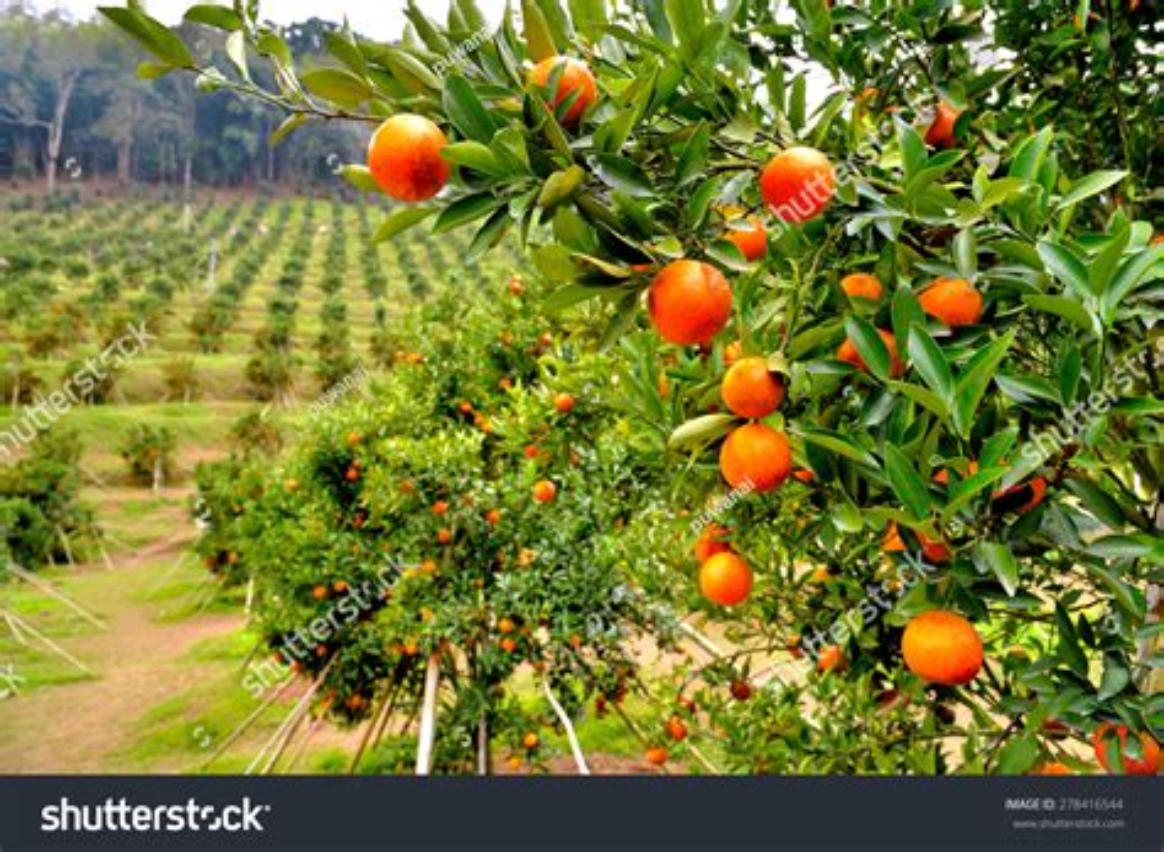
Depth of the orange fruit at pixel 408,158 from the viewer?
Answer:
about 776 mm
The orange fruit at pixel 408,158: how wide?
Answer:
about 60 mm
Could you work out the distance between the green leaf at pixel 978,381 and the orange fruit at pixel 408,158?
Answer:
about 431 mm
